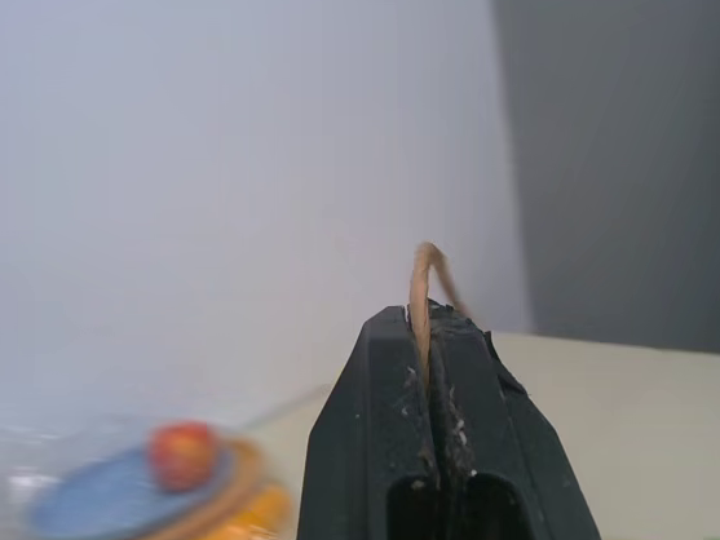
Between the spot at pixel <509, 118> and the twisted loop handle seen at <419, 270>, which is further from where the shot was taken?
The spot at pixel <509, 118> is deeper.

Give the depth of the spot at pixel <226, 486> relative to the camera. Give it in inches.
That's 18.5 inches.

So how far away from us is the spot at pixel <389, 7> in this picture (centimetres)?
Approximately 83.0 centimetres.

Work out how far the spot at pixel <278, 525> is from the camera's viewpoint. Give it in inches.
Estimated at 17.9 inches.

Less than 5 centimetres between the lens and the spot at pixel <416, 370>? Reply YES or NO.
NO

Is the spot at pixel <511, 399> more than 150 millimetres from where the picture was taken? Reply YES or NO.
NO

